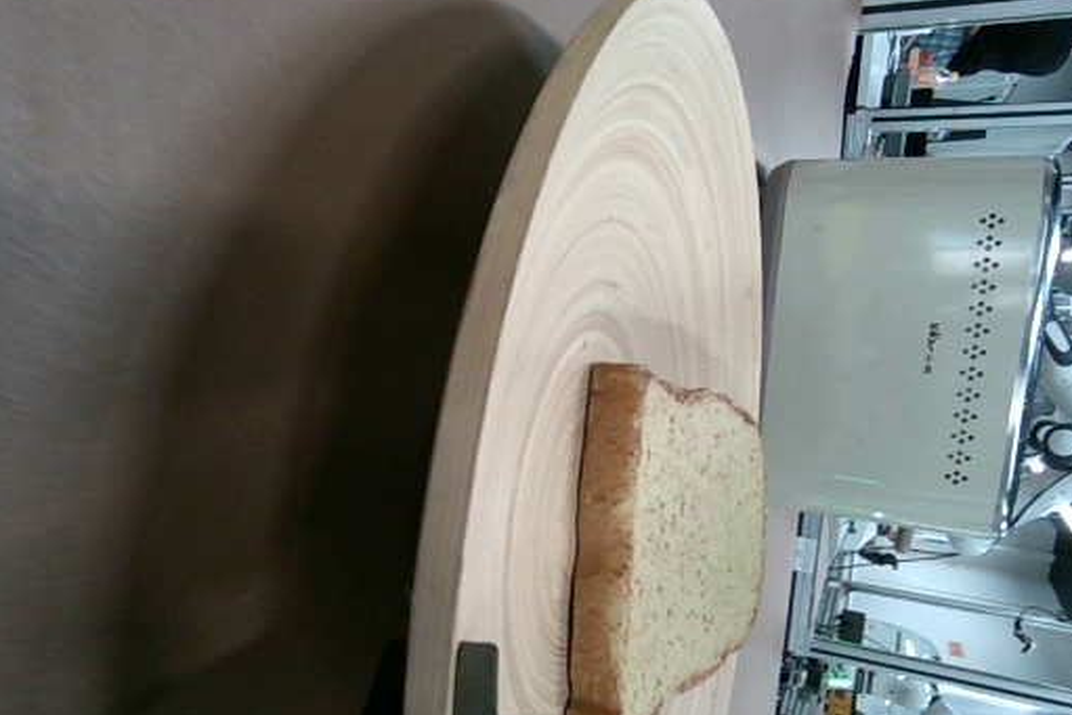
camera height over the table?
~10 centimetres.

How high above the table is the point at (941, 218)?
~12 centimetres.

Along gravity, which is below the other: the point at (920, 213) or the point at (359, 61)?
The point at (359, 61).

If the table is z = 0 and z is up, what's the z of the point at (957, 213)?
~12 centimetres.

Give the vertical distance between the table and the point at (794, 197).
~3 centimetres.

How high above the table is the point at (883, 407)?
~10 centimetres.

